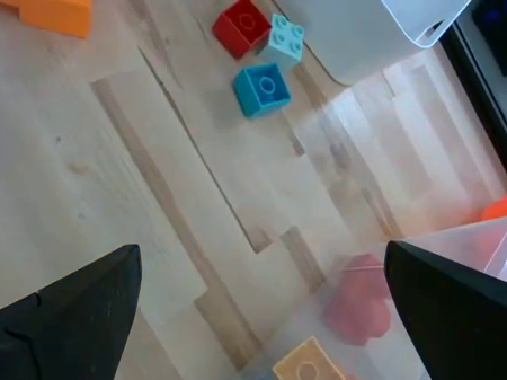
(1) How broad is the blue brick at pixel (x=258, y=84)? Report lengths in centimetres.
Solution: roughly 3.8 cm
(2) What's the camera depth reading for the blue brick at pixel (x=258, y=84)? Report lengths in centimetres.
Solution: roughly 27.0 cm
